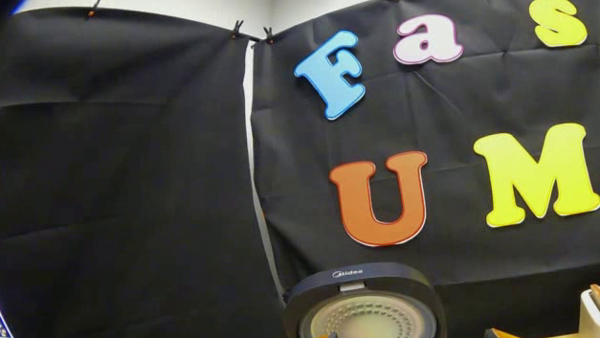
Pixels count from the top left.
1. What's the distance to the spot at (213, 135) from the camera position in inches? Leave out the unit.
42.7
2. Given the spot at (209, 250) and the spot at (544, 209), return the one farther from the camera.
spot at (209, 250)
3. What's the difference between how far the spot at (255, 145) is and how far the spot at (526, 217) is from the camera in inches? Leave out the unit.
22.2
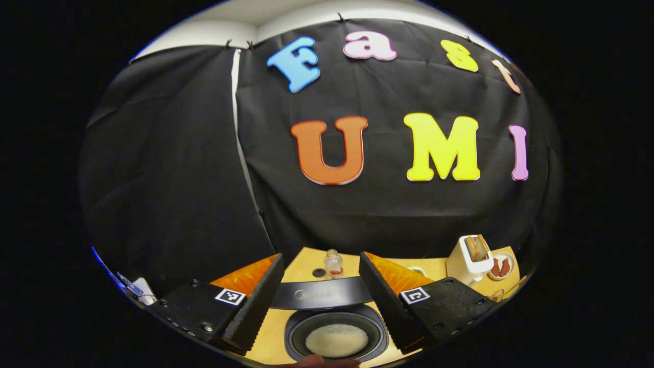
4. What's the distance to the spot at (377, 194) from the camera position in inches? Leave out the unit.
24.9
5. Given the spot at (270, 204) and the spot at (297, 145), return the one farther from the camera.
spot at (270, 204)
